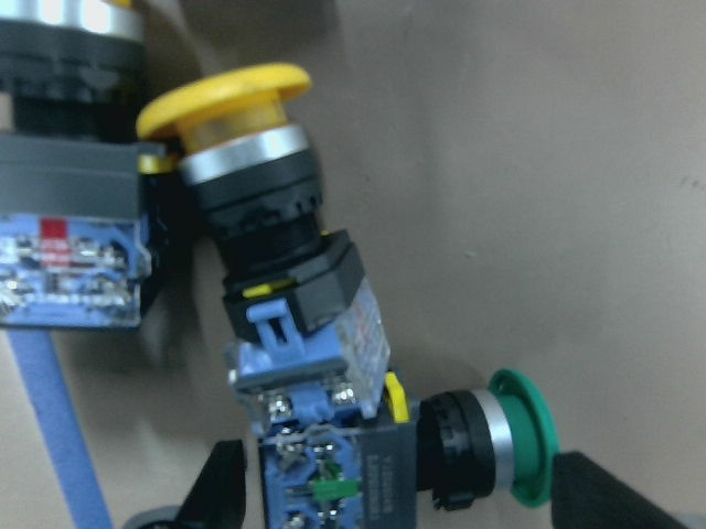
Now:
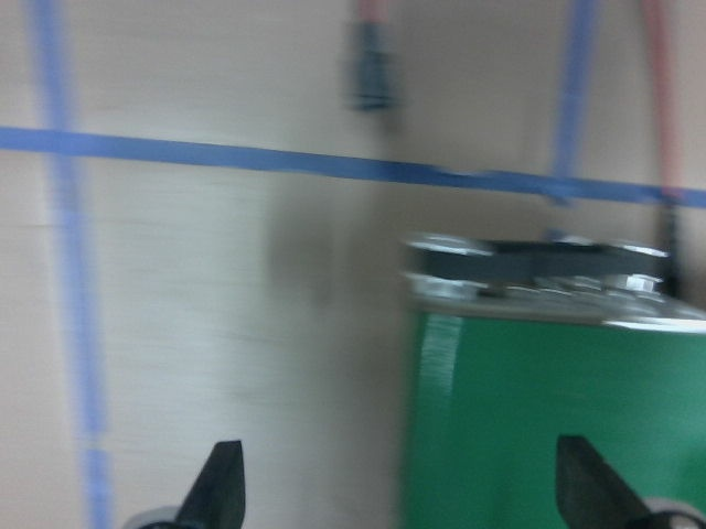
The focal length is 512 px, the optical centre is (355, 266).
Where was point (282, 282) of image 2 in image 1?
out of view
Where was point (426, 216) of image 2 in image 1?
out of view
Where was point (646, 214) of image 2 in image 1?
out of view
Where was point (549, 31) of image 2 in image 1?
out of view
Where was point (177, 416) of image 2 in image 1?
out of view
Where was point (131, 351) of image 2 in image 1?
out of view
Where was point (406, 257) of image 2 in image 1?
out of view
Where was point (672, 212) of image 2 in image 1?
out of view
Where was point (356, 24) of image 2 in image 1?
out of view
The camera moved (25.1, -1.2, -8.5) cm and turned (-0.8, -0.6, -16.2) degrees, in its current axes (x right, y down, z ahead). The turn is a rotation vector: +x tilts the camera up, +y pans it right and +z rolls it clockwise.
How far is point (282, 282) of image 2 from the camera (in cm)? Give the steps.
Match in image 1: out of view, so can't triangulate
Depth by eye ~ 26.0 cm
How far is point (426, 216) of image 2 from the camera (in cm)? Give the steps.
Match in image 1: out of view, so can't triangulate
Depth by eye ~ 26.0 cm
